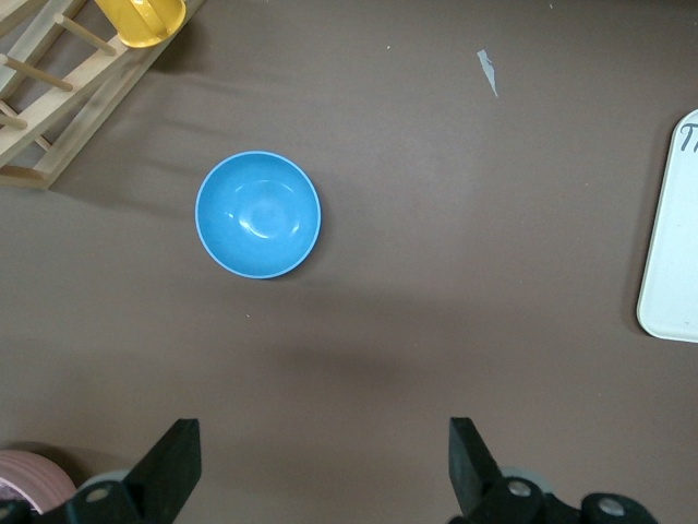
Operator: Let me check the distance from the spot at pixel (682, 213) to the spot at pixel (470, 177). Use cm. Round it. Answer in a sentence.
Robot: Between the spot at pixel (682, 213) and the spot at pixel (470, 177), the distance is 25 centimetres.
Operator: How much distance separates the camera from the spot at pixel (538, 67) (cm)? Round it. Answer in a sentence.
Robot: The camera is separated from the spot at pixel (538, 67) by 48 centimetres.
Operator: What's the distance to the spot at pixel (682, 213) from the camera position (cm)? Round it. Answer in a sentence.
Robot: Seen from the camera, the spot at pixel (682, 213) lies at a depth of 49 centimetres.
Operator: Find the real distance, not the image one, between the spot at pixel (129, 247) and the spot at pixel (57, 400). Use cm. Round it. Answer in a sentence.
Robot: The straight-line distance between the spot at pixel (129, 247) and the spot at pixel (57, 400) is 22 centimetres.
